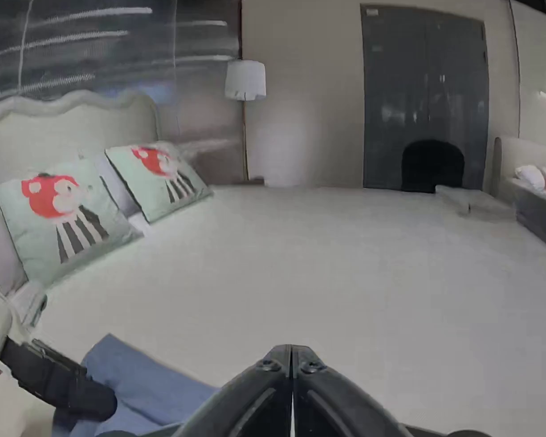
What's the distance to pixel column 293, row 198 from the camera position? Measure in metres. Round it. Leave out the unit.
1.11
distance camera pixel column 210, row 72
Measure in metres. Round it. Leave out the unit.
2.15
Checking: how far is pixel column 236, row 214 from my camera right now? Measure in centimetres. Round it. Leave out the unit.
94
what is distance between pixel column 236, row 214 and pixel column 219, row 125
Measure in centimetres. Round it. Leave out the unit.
178
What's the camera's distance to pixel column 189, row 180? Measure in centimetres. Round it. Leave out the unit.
116
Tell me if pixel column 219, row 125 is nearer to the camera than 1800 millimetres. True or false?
false
